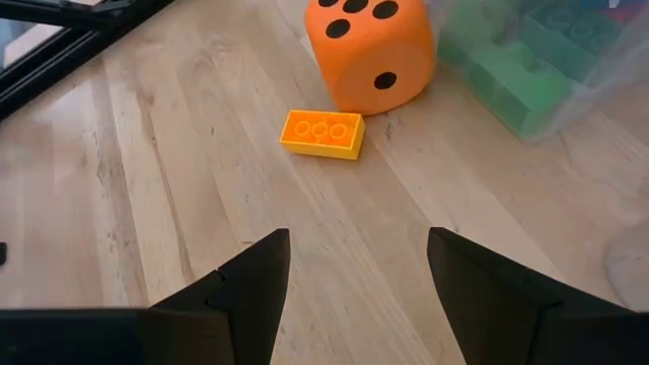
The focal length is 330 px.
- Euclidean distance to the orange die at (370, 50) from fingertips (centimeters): 15.5
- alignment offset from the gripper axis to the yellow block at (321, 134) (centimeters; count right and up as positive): [-1.3, +0.1]
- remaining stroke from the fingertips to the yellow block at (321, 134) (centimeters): 16.6
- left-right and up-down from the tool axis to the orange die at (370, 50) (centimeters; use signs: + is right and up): [+2.0, +6.3]
